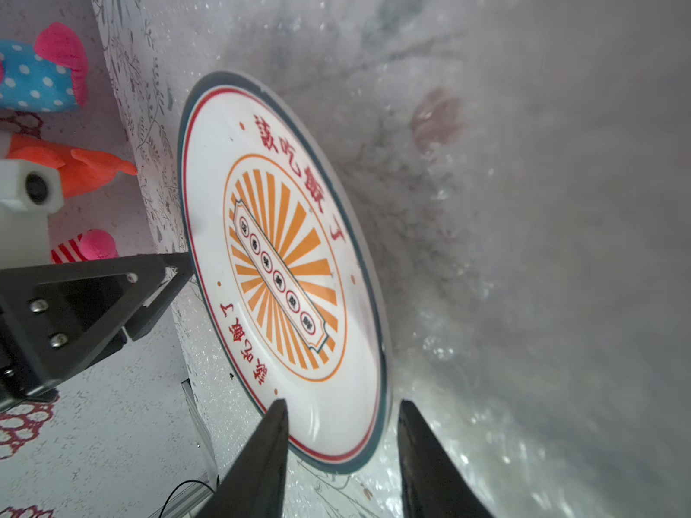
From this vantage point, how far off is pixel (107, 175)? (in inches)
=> Estimated at 14.4 in.
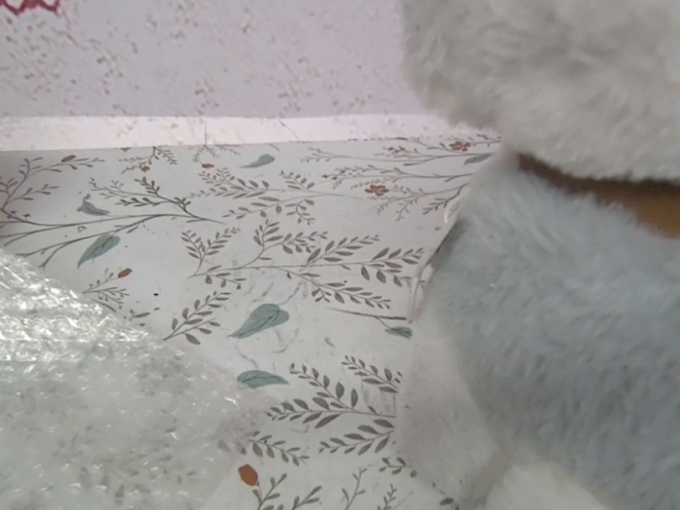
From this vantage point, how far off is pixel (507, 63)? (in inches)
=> Estimated at 4.7 in.
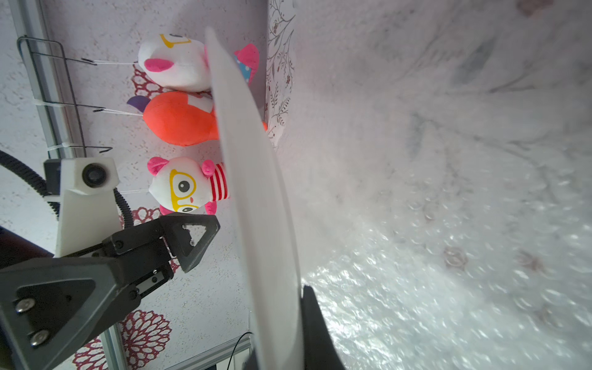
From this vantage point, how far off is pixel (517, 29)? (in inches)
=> Estimated at 4.6 in.
